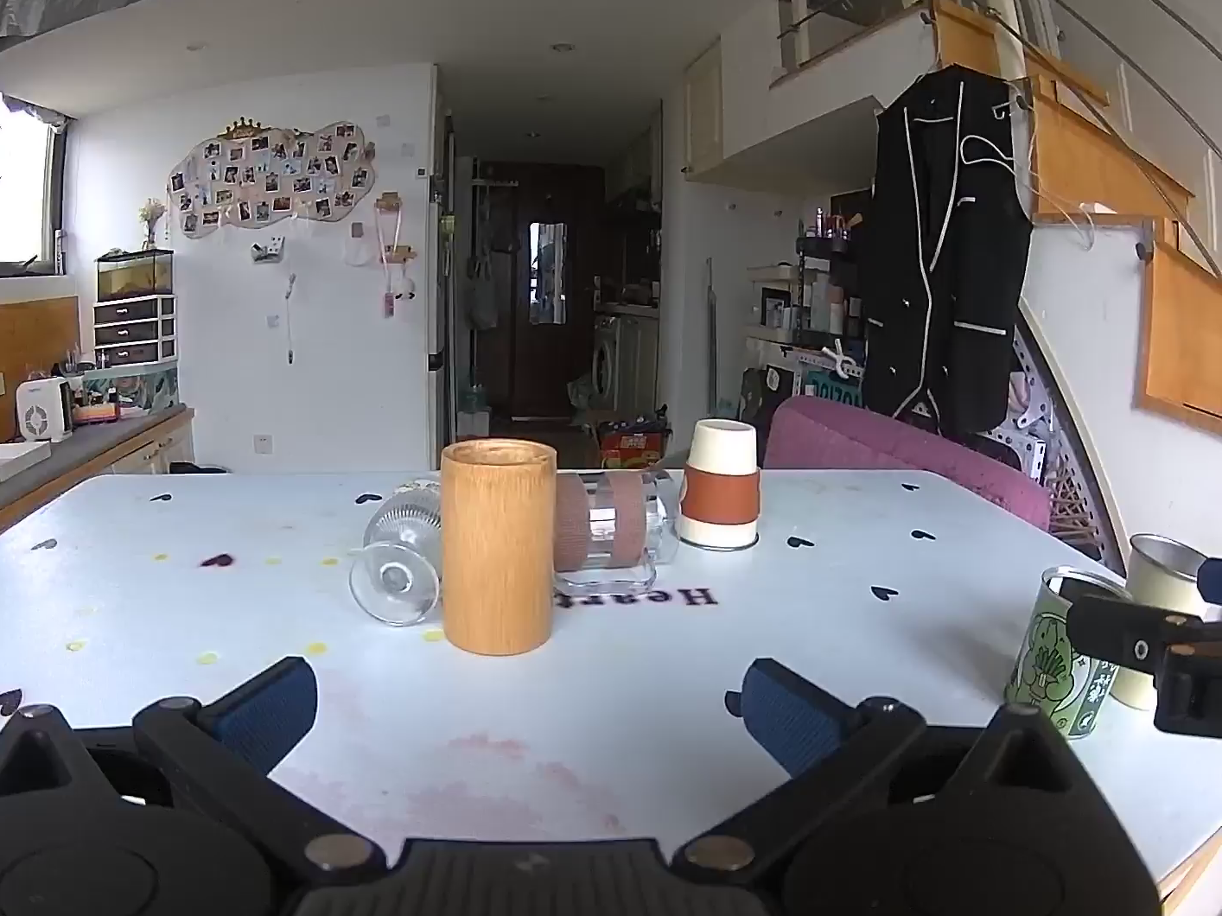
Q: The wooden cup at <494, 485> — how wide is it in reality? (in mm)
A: 64 millimeters.
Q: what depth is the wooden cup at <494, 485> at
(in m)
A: 0.354 meters.
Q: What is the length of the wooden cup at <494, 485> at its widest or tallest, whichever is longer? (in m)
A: 0.131 meters.
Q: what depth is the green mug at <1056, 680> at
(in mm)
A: 268 millimeters.
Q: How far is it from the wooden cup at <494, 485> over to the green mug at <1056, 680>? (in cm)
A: 35.0 centimeters.
